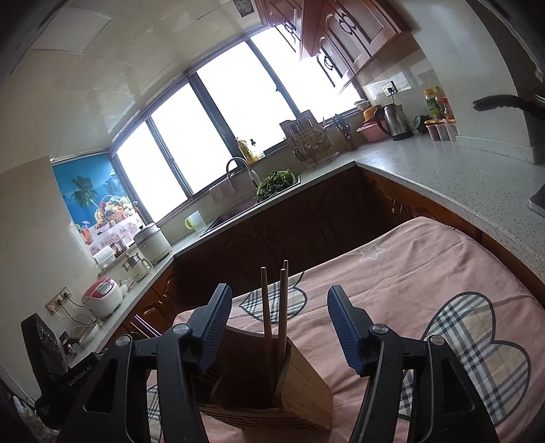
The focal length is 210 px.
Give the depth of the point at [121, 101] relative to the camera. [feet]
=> 4.0
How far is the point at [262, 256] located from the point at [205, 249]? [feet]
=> 1.3
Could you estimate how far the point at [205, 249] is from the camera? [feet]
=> 4.6
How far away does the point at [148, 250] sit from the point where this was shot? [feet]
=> 4.8
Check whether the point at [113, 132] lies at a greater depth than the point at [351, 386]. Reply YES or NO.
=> YES
